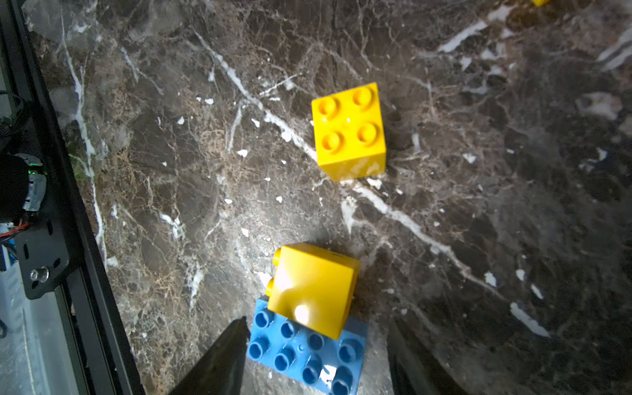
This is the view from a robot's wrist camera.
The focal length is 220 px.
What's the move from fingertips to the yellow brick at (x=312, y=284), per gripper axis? 0.1 cm to the left, 0.5 cm up, 1.9 cm forward
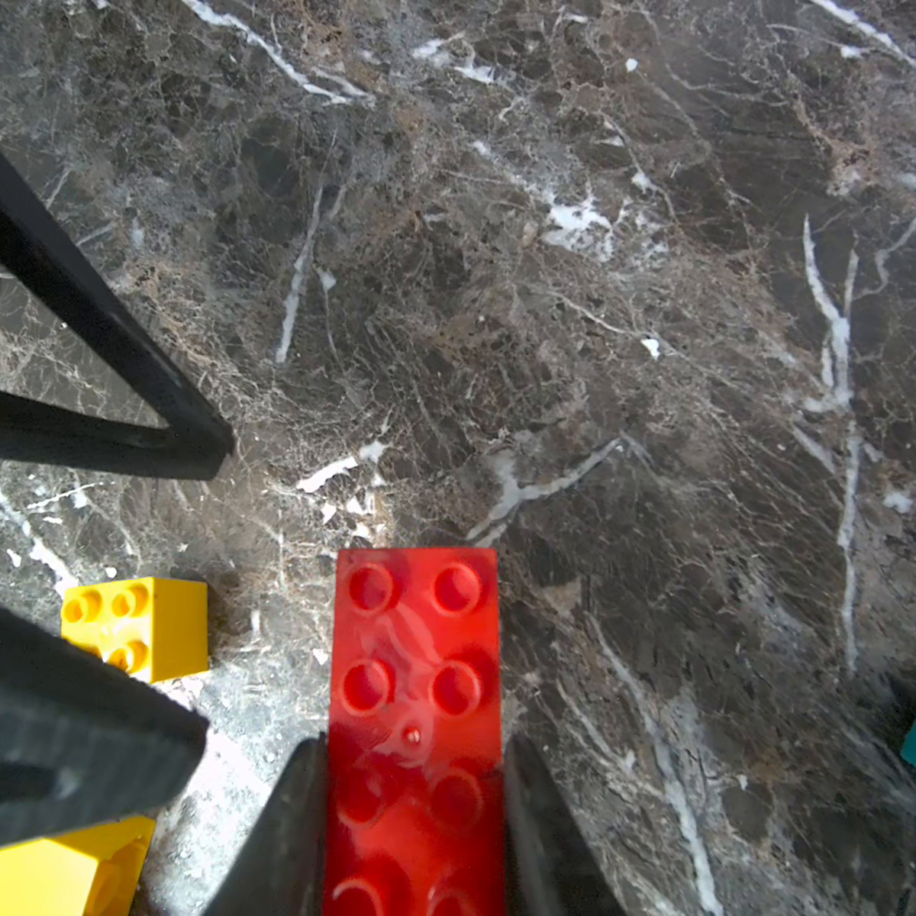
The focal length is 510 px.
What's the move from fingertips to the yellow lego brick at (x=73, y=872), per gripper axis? 10.3 cm to the left, 8.6 cm down, 2.6 cm forward
